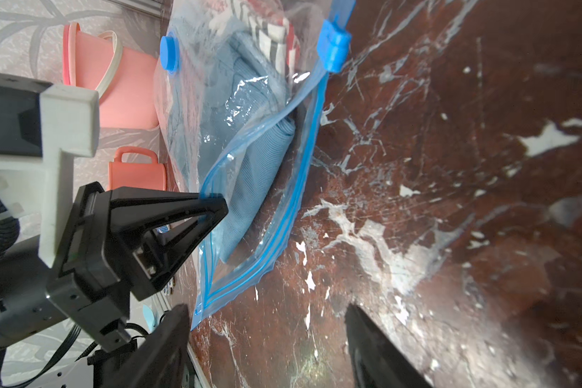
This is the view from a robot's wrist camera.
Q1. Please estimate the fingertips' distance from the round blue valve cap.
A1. 11.1 in

